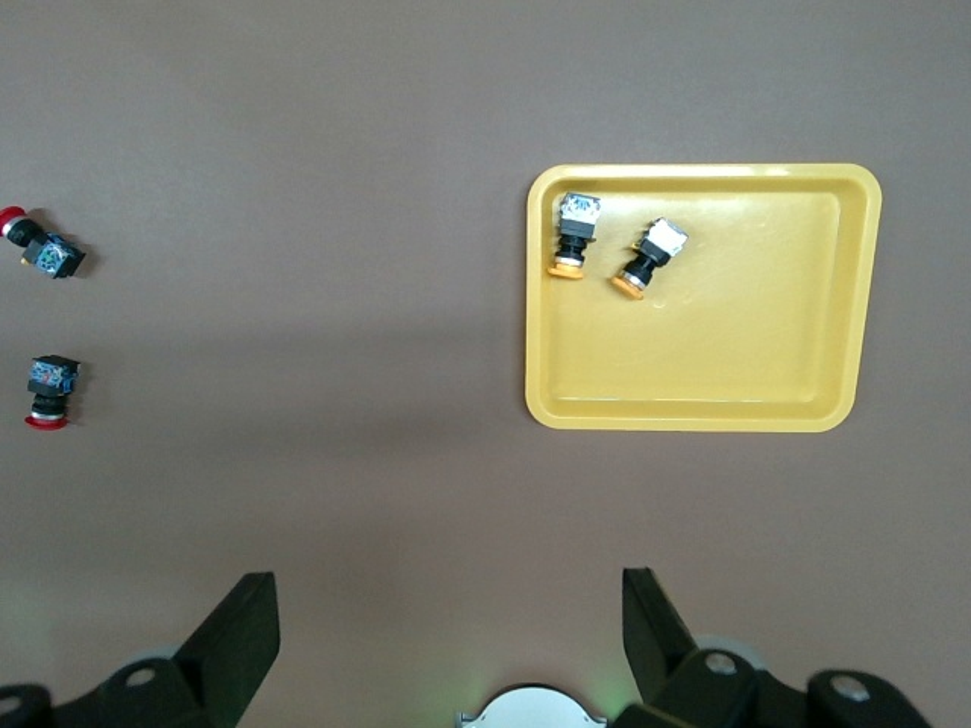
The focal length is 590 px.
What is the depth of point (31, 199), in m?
0.621
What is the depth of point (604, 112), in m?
0.571
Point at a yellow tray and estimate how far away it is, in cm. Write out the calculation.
Pixel: (744, 334)
Endpoints: (526, 294), (866, 298)
Apparent size = √((866 - 526)² + (298 - 294)²) = 340 px
Real size ≈ 33.4 cm
Depth = focal length · real size / apparent size = 590 · 33.4 / 340 = 58.0 cm
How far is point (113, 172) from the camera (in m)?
0.610
